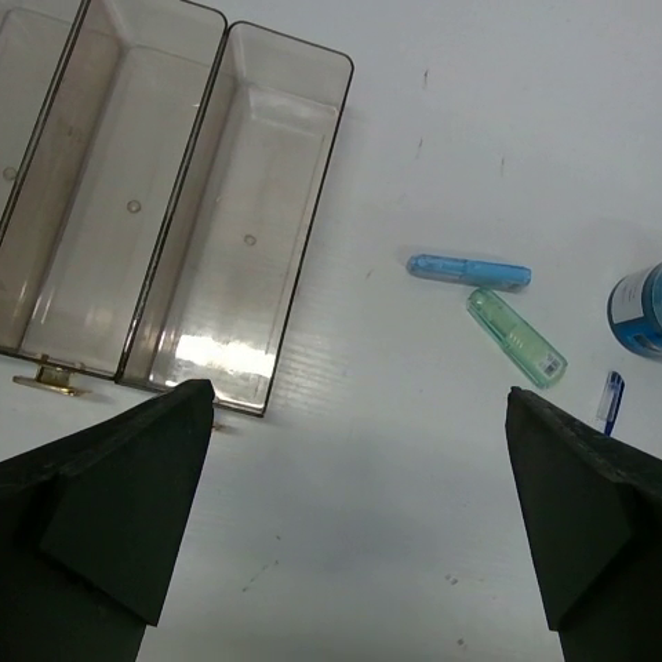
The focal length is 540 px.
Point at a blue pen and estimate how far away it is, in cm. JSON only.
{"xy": [435, 268], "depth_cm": 36.6}
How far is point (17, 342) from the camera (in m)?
0.33
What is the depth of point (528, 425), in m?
0.13
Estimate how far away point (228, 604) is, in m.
0.33
